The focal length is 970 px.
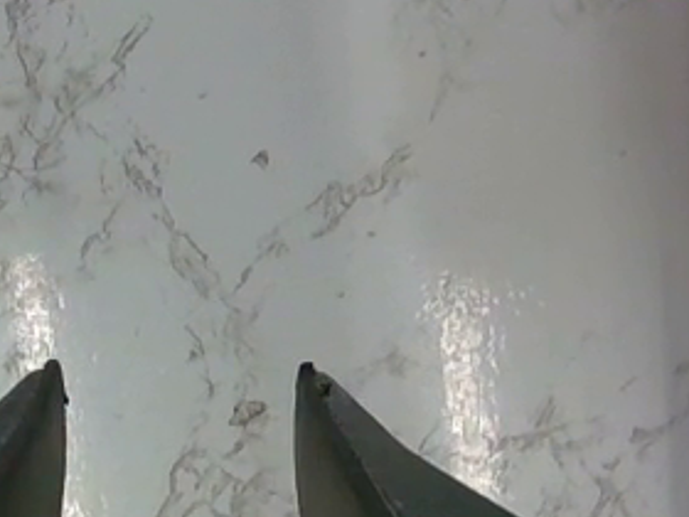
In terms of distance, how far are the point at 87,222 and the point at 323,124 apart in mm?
83

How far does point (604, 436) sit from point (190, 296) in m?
0.14

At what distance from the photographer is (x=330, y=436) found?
0.12 meters

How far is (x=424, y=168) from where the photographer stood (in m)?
0.31

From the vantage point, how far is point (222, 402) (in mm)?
312

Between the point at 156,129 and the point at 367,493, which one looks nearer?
the point at 367,493

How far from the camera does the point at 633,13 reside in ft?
0.99

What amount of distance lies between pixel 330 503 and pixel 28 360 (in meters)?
0.22

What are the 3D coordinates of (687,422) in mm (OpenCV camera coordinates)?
(103, 50, 312)

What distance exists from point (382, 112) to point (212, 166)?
0.06m

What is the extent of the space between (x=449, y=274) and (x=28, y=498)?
0.692 ft

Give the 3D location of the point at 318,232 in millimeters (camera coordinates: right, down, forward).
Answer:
(-9, -8, 308)

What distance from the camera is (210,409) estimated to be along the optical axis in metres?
0.31

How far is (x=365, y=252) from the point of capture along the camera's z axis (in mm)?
308

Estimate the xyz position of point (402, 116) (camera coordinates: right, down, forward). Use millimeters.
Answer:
(17, -44, 305)

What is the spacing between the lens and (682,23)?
302 millimetres

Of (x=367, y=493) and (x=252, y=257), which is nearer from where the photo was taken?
(x=367, y=493)

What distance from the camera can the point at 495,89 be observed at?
30.4cm

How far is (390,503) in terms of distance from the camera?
9.5cm

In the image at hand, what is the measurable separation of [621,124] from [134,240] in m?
0.15

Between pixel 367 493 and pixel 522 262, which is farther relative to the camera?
pixel 522 262
